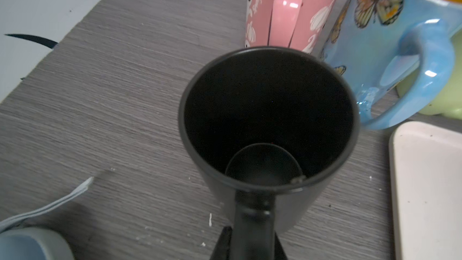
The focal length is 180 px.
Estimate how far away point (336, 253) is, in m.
0.155
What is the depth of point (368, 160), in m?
0.191
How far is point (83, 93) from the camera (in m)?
0.199
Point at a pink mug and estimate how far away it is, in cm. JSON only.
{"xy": [289, 5], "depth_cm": 11.8}
